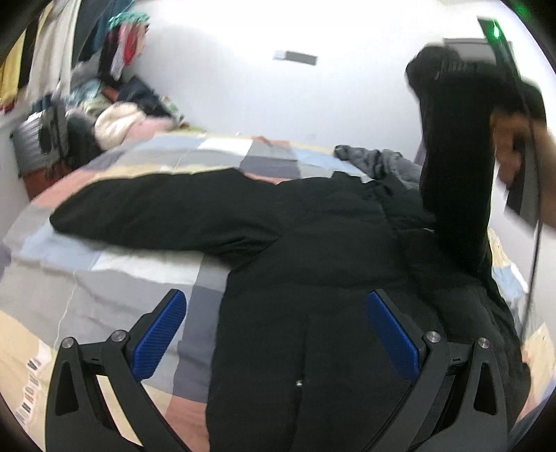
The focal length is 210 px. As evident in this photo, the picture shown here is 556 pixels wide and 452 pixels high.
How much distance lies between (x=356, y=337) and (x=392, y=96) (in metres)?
2.031

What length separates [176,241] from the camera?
27.4cm

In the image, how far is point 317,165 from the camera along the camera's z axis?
2.359 ft

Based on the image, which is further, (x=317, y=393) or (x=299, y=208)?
(x=299, y=208)

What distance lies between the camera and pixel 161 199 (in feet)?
0.934

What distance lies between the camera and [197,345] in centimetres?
19.6

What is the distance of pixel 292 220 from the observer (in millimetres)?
340

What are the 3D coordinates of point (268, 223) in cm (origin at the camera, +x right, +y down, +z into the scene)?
(-1.0, -1.0, 31.2)

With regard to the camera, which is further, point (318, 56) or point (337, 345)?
point (318, 56)

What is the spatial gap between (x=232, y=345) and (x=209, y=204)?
0.647 ft

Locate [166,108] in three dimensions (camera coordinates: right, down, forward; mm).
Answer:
(-903, -1009, 1405)

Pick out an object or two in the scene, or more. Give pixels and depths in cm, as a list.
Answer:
- patchwork bedspread [122,271]: 24.5 cm
- large black puffer jacket [313,279]: 25.8 cm
- grey garment [378,163]: 67.2 cm

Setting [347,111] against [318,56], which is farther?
[347,111]

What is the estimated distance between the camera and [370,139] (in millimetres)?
1694

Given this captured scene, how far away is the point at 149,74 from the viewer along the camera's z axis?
48.98 inches

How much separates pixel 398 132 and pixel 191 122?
1.890m

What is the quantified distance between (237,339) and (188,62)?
193.9 cm

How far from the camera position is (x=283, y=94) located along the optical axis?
58.23 inches
